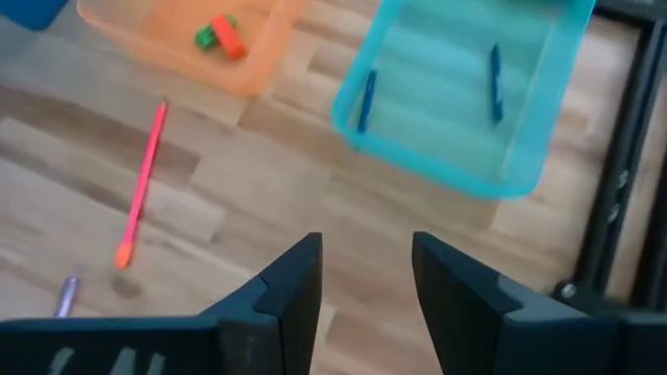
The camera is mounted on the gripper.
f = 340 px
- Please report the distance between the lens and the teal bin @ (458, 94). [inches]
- about 14.6in
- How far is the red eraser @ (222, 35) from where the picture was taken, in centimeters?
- about 37.3cm
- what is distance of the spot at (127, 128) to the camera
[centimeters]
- about 36.9cm
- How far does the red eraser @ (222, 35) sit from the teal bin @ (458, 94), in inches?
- about 10.6in
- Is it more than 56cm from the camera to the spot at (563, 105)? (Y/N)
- N
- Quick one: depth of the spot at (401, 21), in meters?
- about 0.389m
